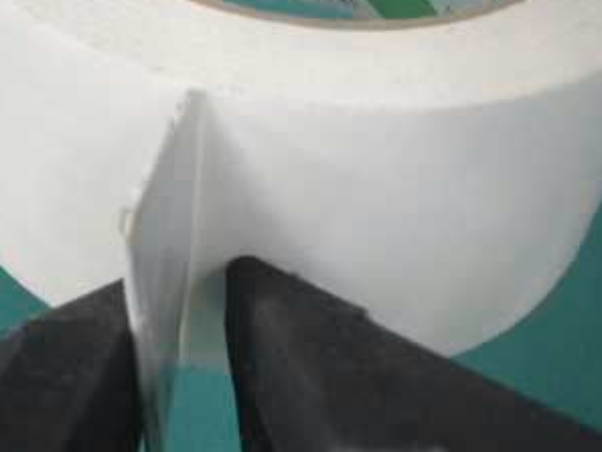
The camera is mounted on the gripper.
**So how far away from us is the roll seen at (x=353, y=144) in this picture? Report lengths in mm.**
166 mm

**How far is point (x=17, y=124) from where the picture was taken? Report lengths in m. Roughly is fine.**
0.17 m

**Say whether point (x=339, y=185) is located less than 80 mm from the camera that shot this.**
no

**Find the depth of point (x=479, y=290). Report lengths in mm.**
186 mm

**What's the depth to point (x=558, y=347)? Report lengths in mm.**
356 mm

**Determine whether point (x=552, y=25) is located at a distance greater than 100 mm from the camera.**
yes

